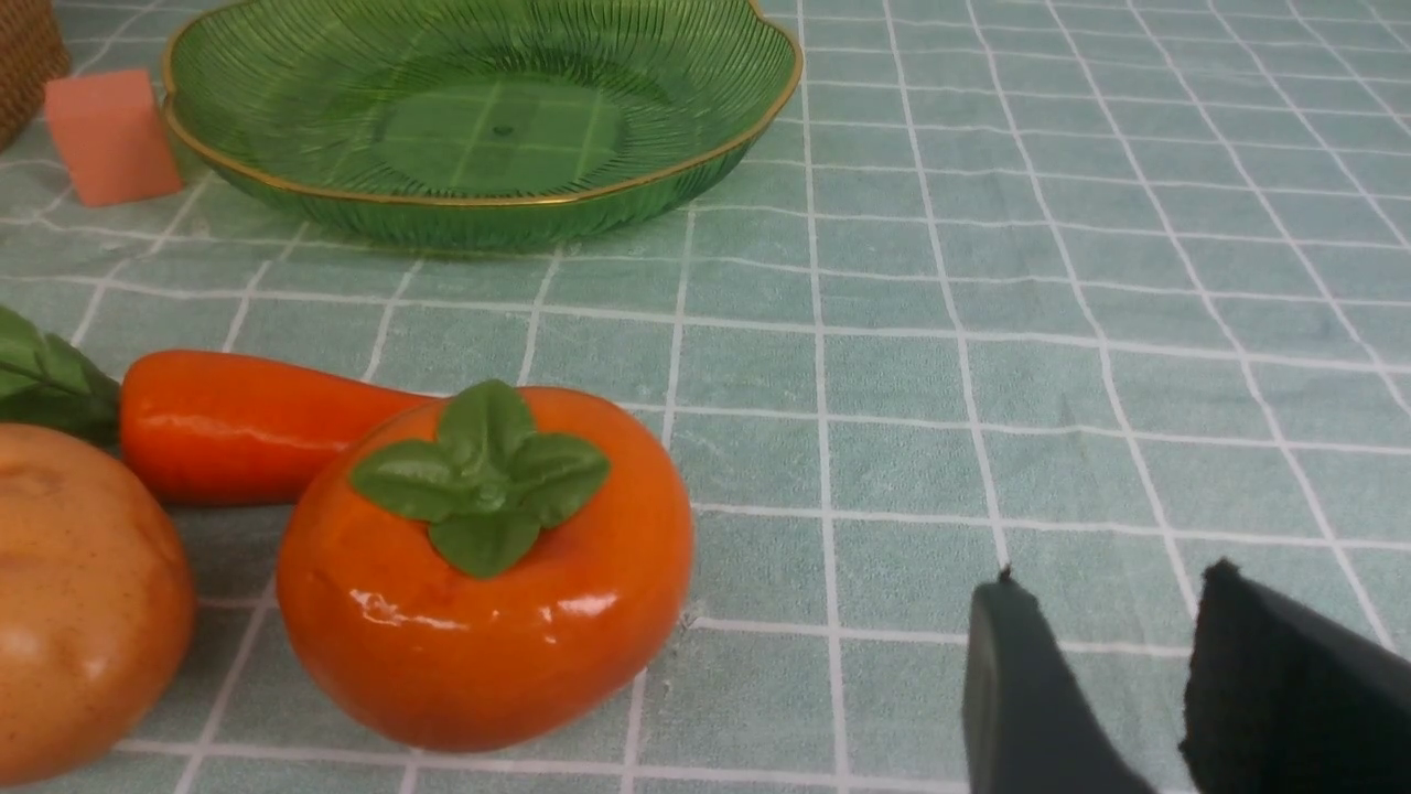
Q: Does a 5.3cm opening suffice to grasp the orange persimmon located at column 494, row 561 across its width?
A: No
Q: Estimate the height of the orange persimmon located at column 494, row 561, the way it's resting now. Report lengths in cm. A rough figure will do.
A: About 6cm
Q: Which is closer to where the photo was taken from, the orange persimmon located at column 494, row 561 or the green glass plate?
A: The orange persimmon
